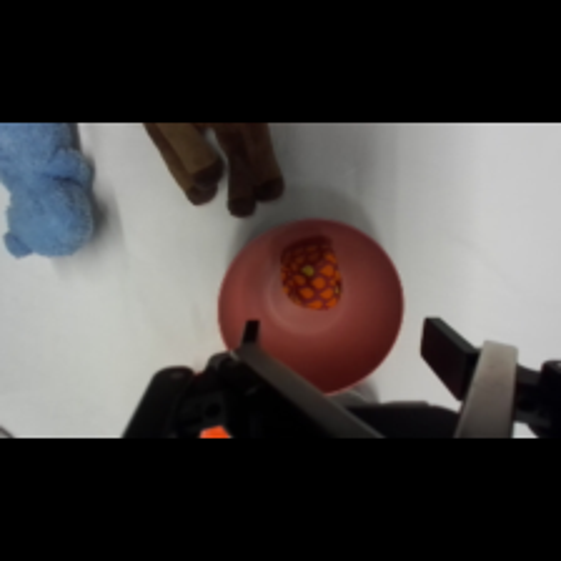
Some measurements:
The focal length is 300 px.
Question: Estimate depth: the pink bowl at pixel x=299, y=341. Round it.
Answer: about 0.35m

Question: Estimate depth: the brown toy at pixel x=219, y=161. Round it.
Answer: about 0.27m

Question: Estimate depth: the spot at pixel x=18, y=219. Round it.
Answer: about 0.25m

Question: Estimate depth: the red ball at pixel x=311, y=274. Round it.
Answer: about 0.30m

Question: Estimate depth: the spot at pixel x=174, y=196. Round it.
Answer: about 0.31m

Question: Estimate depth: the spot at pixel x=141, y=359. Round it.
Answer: about 0.35m

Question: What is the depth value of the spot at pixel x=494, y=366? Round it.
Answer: about 0.09m

